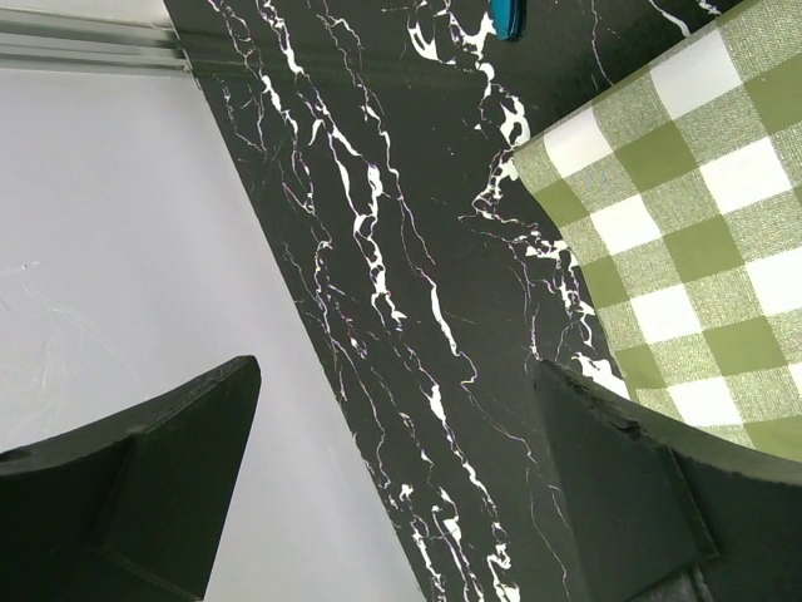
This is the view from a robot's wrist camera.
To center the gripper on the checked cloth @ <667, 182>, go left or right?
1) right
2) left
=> 1)
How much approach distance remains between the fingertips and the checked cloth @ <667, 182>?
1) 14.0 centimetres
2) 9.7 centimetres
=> 2)
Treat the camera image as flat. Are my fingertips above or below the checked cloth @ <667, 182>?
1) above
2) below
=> 2)
